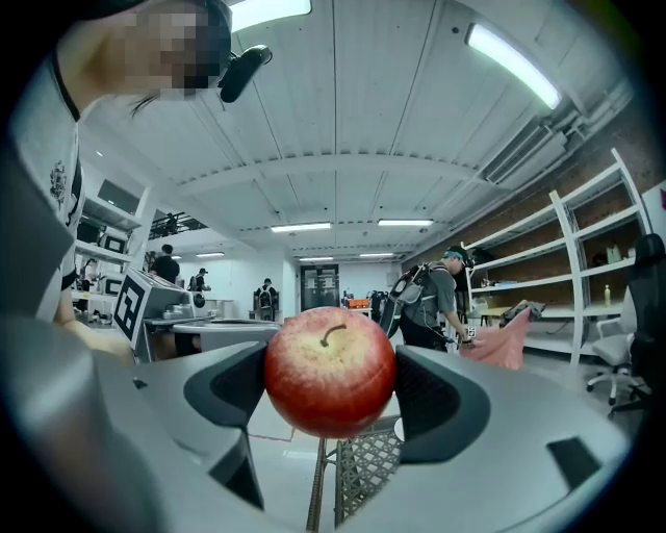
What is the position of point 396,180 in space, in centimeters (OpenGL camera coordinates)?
(94.1, 127.5, -215.9)

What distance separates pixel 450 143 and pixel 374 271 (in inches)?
159.46

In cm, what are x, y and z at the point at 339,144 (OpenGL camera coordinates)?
(4.6, 136.4, -153.8)

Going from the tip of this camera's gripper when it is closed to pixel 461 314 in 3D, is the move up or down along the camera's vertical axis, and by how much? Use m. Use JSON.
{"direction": "down", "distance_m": 1.009}

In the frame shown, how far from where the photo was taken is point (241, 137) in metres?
1.28

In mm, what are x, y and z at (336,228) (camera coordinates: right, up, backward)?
(21, 821, -3618)

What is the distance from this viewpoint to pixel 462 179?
1731mm

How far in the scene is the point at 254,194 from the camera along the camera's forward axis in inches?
88.74

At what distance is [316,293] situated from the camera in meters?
5.12

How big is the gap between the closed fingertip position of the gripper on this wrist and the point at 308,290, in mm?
5176

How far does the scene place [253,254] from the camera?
4409 mm

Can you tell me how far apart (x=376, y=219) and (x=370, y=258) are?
1.98 metres

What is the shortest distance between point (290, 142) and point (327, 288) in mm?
4309

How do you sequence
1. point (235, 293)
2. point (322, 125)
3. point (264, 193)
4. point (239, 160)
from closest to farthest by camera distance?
1. point (322, 125)
2. point (239, 160)
3. point (264, 193)
4. point (235, 293)

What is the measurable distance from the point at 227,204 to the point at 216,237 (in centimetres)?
177.5

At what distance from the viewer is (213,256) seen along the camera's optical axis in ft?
13.96

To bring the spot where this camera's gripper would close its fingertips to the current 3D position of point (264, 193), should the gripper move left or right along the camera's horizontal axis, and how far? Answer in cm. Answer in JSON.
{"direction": "left", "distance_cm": 112.9}

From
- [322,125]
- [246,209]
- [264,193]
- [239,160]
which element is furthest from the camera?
[246,209]

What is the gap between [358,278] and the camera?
4959 mm

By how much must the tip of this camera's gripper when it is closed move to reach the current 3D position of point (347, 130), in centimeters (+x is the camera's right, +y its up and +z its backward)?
(12.6, 146.2, -126.0)

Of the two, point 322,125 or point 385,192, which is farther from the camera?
point 385,192

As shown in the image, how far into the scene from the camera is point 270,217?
2993 millimetres

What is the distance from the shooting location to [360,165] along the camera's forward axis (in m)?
1.68

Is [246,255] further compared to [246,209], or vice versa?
[246,255]

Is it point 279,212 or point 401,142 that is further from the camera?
point 279,212

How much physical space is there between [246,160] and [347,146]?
4.124ft

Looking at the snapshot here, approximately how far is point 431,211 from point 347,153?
2.36 m
